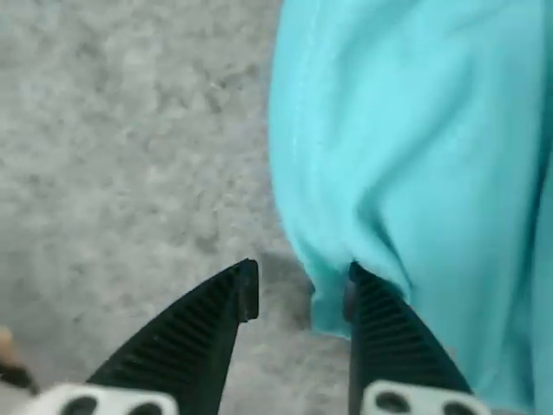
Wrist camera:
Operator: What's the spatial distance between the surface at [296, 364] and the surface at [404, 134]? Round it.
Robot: Looks like 10 centimeters.
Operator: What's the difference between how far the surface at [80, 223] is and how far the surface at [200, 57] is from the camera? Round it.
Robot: About 3 centimeters further away.
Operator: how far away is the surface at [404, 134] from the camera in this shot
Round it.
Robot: About 10 centimeters.
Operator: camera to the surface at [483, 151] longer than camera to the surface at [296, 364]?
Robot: no
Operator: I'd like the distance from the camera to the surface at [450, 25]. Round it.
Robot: It's 9 centimeters away.
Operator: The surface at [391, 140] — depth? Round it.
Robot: About 10 centimeters from the camera.
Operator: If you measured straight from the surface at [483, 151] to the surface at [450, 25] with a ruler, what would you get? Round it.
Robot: It comes to 3 centimeters.
